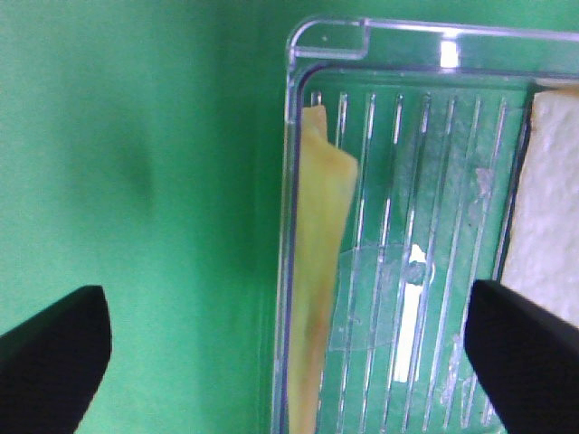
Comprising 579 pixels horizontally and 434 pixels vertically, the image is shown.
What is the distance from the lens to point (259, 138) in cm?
17.2

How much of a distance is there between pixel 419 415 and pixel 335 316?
7.3 cm

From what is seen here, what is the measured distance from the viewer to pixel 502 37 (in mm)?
131

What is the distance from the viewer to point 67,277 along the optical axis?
0.174 meters

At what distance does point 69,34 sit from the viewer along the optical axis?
152 millimetres

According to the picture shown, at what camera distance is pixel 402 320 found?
0.670ft

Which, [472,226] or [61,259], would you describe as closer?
[61,259]

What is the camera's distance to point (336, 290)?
195 millimetres

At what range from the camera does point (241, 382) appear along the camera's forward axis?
0.200 m

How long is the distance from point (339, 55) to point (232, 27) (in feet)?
0.178

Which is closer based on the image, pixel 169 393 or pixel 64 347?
pixel 64 347

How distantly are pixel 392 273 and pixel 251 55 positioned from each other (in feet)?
0.358

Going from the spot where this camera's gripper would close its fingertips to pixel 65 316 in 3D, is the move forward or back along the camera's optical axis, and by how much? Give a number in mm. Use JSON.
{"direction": "back", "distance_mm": 22}

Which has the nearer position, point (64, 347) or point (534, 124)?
point (64, 347)

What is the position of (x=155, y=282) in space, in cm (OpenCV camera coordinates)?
(-5.3, 3.4, 18.1)

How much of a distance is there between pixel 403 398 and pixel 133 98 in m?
0.181

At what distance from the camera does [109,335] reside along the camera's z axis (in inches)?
4.77

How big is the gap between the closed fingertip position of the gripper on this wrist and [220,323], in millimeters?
79

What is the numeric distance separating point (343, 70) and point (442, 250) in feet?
0.354

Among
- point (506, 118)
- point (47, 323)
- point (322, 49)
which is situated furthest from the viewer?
point (506, 118)

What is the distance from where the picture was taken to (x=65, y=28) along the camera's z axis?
0.151 m

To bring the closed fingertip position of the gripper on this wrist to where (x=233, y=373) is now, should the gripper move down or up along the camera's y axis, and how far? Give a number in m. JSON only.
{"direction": "down", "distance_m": 0.046}

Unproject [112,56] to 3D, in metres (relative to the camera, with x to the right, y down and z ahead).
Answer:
(-0.061, -0.049, 0.156)

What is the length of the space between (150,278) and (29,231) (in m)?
0.047

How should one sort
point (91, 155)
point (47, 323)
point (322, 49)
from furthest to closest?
1. point (91, 155)
2. point (322, 49)
3. point (47, 323)

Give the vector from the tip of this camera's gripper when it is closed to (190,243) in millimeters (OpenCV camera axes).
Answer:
(-39, -13, 58)

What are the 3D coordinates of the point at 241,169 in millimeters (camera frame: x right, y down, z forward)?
(-18, -11, 174)
